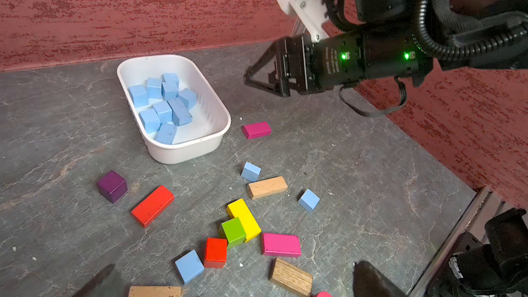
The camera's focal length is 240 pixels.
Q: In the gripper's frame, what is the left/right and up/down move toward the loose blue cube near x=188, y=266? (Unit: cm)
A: left 6.6, then down 19.8
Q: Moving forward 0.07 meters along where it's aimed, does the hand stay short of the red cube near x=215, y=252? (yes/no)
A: Yes.
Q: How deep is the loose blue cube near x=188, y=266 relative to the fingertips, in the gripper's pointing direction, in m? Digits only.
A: 0.151
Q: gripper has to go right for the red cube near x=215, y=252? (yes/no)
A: No.
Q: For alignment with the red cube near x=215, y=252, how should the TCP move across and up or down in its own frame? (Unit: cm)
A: left 3.0, then down 18.6
